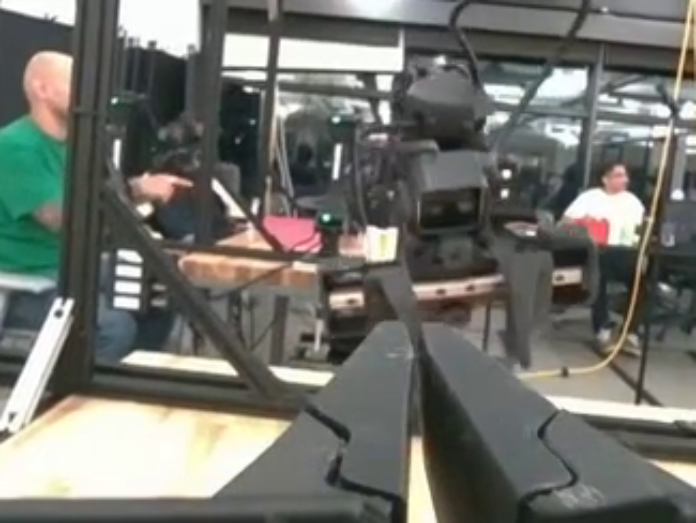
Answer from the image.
What's the additional depth of the spot at (555,241) compared with the spot at (352,384) in m? Use a full sentence.

Seen from the camera, the spot at (555,241) lies further off than the spot at (352,384) by about 0.37 m.

For this photo, is the spot at (658,236) or the spot at (1,43) closer to the camera? Use a full sentence.

Looking at the spot at (658,236) and the spot at (1,43), what sits nearer the lens is the spot at (1,43).

dist the spot at (1,43) to the spot at (658,236) in m? Use a full sentence.

A string stretched from the spot at (1,43) to the spot at (658,236) would measure 3.29 m.

What depth does the camera see the spot at (245,86) at in m? Use a full sentence.

From the lens, the spot at (245,86) is about 4.03 m away.

For the log: distance between the spot at (692,238) and the spot at (583,161) in m? Use a full sentence.

The vector from the spot at (692,238) to the spot at (583,161) has a length of 0.79 m.

What is the distance between the camera and the spot at (583,161) in m? Use a full sentence.

The camera is separated from the spot at (583,161) by 4.18 m.

Estimate how far from the lens the spot at (692,238) is. (in m) Use a full sentence.

The distance between the camera and the spot at (692,238) comes out to 3.75 m.

